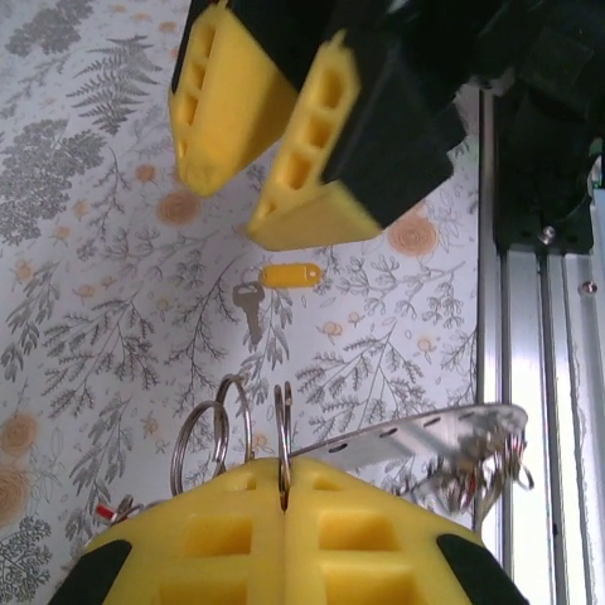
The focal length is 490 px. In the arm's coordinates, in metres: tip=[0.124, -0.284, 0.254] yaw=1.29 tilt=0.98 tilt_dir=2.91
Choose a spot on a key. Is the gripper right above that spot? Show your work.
Key: at (248, 295)
Going straight down, the gripper lands at: (315, 555)
Error right in the picture: about -0.043 m
Error up in the picture: about 0.183 m
Picture right, in the arm's axes = (cos(yaw), sin(yaw)) = (cos(1.29), sin(1.29)) = (0.277, 0.961)
Picture up, in the arm's axes = (-sin(yaw), cos(yaw)) = (-0.961, 0.277)
Move = error right * picture right + error up * picture up = -0.043 * (0.277, 0.961) + 0.183 * (-0.961, 0.277) = (-0.188, 0.009) m
Goal = tip + move = (0.124, -0.284) + (-0.188, 0.009) = (-0.064, -0.275) m
Length of the move = sqrt((-0.188)^2 + 0.009^2) = 0.188 m
Lined up (within 0.02 m)? 0.188 >= 0.02, so no
